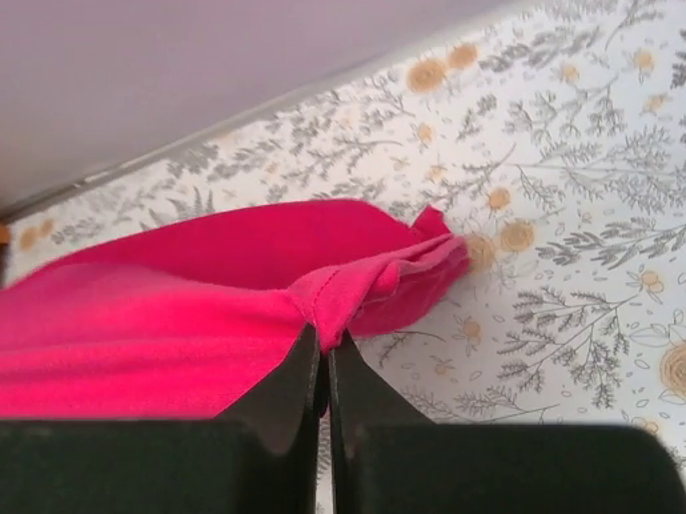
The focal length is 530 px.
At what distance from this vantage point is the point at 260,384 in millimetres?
97

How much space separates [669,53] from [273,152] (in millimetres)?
388

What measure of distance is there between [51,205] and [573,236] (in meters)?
0.70

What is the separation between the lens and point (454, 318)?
448 millimetres

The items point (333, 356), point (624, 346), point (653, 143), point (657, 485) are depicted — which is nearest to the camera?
point (657, 485)

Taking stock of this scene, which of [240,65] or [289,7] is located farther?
[240,65]

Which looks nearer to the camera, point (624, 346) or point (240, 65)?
point (624, 346)

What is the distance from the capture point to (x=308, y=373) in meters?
0.10

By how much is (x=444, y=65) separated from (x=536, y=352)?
29.9cm

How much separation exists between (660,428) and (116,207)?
2.102 feet

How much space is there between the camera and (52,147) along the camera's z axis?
686 millimetres

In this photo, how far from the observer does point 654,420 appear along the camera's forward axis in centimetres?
36.5

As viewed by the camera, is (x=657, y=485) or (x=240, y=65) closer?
(x=657, y=485)

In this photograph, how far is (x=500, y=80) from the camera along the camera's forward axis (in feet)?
1.65

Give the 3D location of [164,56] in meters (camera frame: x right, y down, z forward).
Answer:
(-0.193, -0.217, 0.561)

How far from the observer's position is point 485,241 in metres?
0.46

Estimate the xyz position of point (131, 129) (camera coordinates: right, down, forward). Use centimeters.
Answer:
(-27.3, -16.4, 66.7)

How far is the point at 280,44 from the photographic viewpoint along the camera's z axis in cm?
56.0

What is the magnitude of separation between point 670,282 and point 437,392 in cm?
19.4

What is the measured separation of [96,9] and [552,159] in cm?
45.0

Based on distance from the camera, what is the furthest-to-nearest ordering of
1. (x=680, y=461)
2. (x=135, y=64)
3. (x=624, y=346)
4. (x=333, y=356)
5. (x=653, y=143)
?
(x=135, y=64)
(x=653, y=143)
(x=624, y=346)
(x=680, y=461)
(x=333, y=356)

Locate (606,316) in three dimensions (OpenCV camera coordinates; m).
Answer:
(0.200, 0.045, 0.399)

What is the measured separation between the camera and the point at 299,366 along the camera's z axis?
106mm
